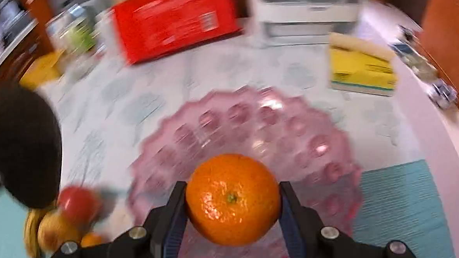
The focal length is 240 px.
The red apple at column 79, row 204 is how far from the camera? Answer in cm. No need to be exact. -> Roughly 27 centimeters.
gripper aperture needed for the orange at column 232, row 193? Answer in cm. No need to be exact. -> That'd be about 4 centimeters.
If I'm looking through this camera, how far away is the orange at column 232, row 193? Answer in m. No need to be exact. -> 0.09 meters, roughly.
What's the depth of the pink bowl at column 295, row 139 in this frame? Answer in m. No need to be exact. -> The camera is 0.32 meters from the pink bowl at column 295, row 139.
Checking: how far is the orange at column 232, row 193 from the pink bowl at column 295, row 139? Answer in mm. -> I get 244 millimeters.
